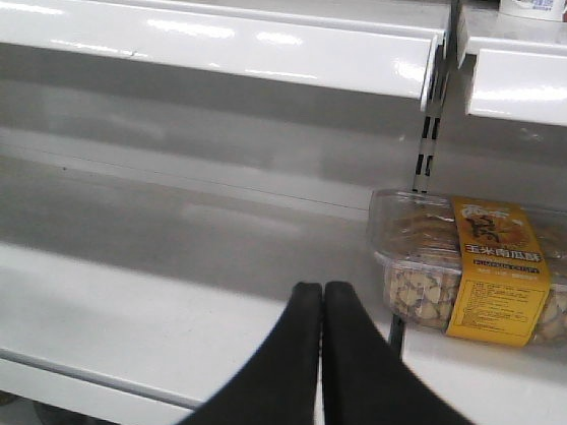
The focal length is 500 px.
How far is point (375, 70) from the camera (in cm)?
25.0
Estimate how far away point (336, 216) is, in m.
0.700
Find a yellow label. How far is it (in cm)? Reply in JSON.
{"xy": [506, 280], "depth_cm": 43.4}
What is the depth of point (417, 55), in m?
0.245
